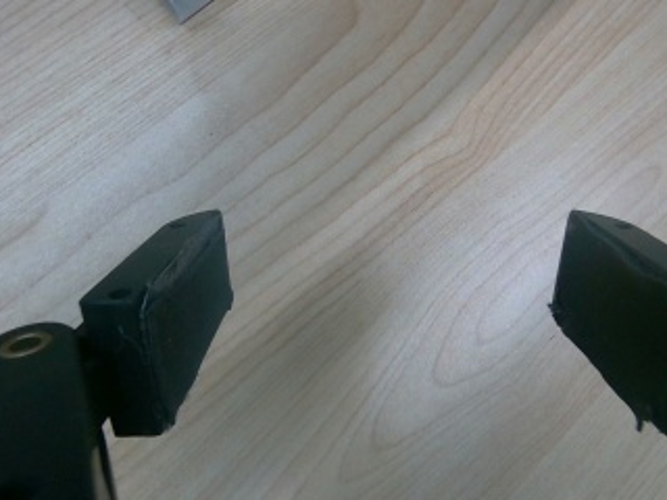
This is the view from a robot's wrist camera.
Query: distance camera the spot at pixel (336, 61)
(a) 9.6 cm (b) 28.7 cm (c) 5.6 cm (d) 16.6 cm
Result: d
Query: Not the pixel distance, the real one: how far is the spot at pixel (224, 476) from the spot at pixel (219, 69)?
(a) 5.5 cm (b) 21.6 cm (c) 13.7 cm (d) 8.6 cm
Result: c
Query: Please tell me the depth of the spot at pixel (401, 28) as seen from the camera.
(a) 17.0 cm (b) 9.2 cm
Result: a
Query: Work out how far the spot at pixel (609, 413) is from the camera's viewpoint.
(a) 15.9 cm (b) 26.9 cm
Result: a
Query: What distance is the spot at pixel (472, 367) from the camera at?
(a) 24.0 cm (b) 15.7 cm
Result: b
Query: What's the straight distance from the spot at pixel (609, 413) over to the spot at pixel (472, 367)?
(a) 5.6 cm (b) 8.6 cm
Result: a
